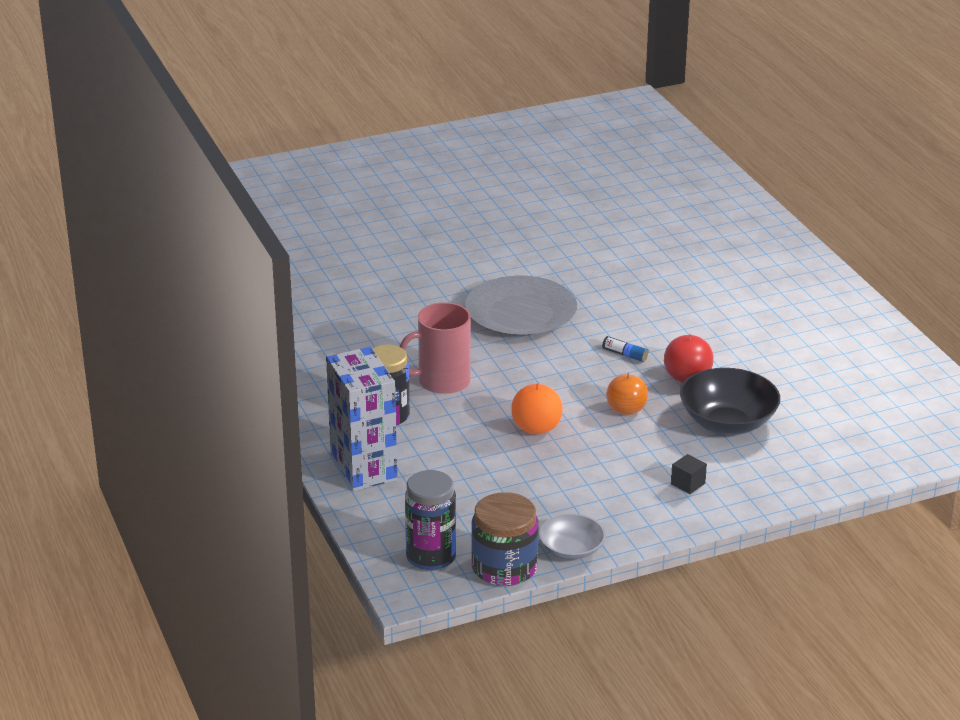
What's the camera depth reading for the spot at [887, 691]?
3.47 meters or so.

Distance from the jar at [430, 520] to the spot at [573, 481]?
Close to 0.30 meters.

Depth check: which is nearer the camera, the box at [362, 418] or the plate at [521, 304]?
That's the box.

How far away does the spot at [486, 578] sit from the point where this was shot?
About 2.68 meters.

Can you see whether the spot at [450, 201] or the bowl at [572, 535] is farther from the camera?
The spot at [450, 201], it's more distant.

Distance, the spot at [486, 578] to the bowl at [572, 535]?
The distance is about 0.15 meters.

Need the farther of the jar at [430, 520] and the spot at [653, 719] from the camera.
Looks like the spot at [653, 719].

